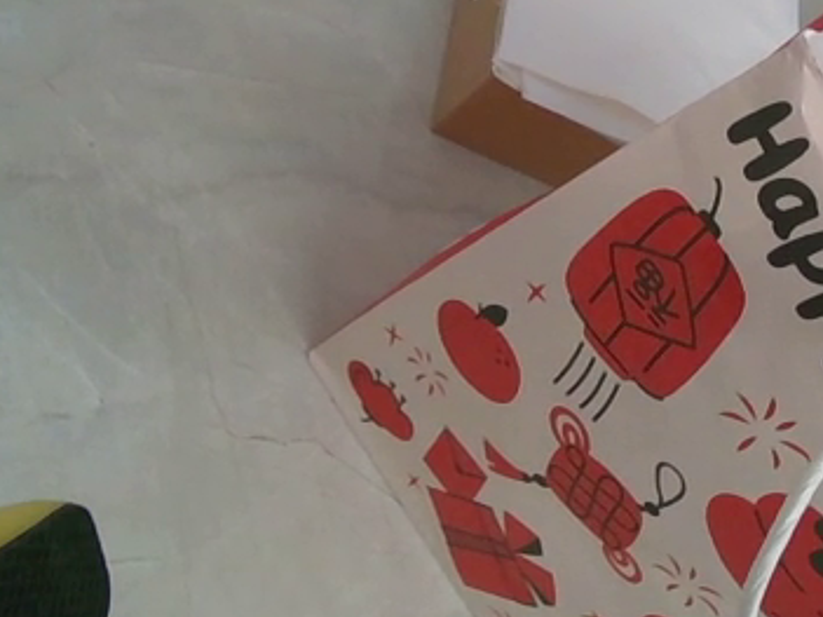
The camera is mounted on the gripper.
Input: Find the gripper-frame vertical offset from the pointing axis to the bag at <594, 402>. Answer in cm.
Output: 9.7 centimeters down.
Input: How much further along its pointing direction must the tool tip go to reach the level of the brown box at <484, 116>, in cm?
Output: 35.1 centimeters.
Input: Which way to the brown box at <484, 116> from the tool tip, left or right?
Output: Left.
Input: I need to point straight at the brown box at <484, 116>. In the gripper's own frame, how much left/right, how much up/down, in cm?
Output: 3.0 centimeters to the left, 8.7 centimeters down.
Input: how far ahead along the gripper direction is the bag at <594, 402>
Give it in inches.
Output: 5.7 inches.
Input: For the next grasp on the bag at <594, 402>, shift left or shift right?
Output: Right.
